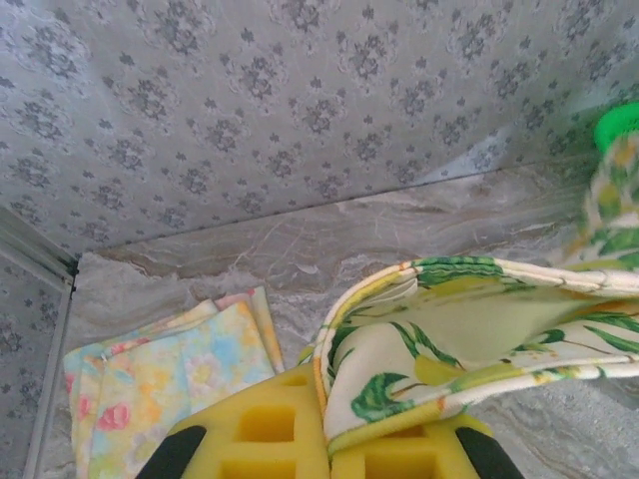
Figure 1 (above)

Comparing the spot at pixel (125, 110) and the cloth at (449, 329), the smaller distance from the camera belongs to the cloth at (449, 329).
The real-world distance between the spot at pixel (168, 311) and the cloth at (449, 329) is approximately 50 centimetres.
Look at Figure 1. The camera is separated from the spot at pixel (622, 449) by 39 centimetres.
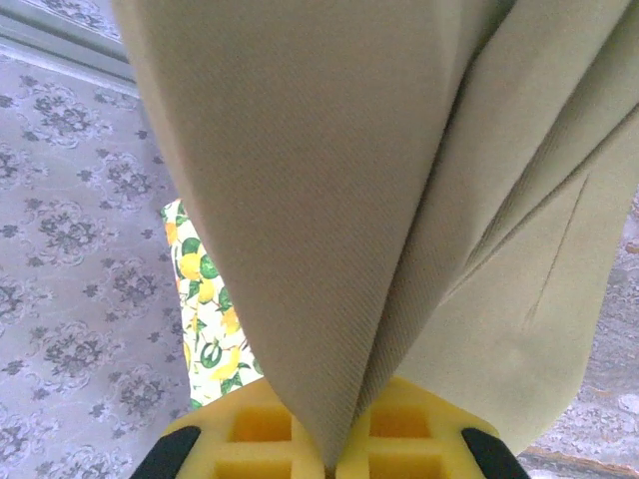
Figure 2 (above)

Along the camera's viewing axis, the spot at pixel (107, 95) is 42 centimetres out.
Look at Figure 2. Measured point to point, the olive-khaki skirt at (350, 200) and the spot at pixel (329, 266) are 1 centimetre apart.
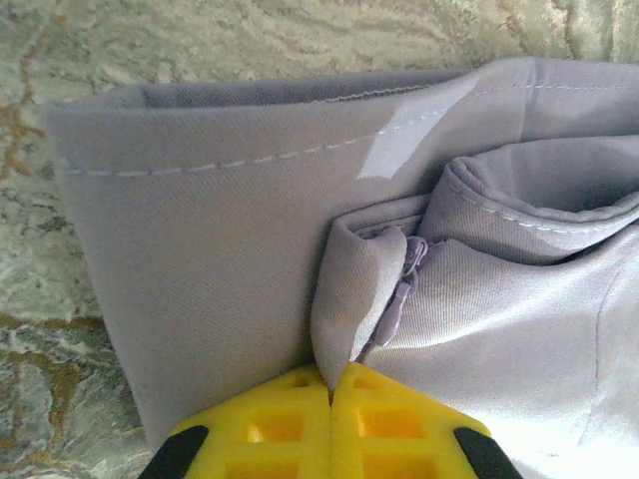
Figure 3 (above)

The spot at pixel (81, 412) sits 7 centimetres from the camera.
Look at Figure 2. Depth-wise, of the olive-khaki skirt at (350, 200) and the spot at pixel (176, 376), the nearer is the olive-khaki skirt at (350, 200).
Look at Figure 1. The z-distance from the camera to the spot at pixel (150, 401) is 44 centimetres.
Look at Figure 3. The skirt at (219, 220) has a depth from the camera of 6 centimetres.
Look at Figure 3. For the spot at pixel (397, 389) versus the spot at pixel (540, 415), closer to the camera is the spot at pixel (397, 389).
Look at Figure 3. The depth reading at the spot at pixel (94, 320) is 7 centimetres.
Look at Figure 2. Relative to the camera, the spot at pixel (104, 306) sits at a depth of 39 centimetres.
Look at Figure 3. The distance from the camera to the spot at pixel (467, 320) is 9 centimetres.
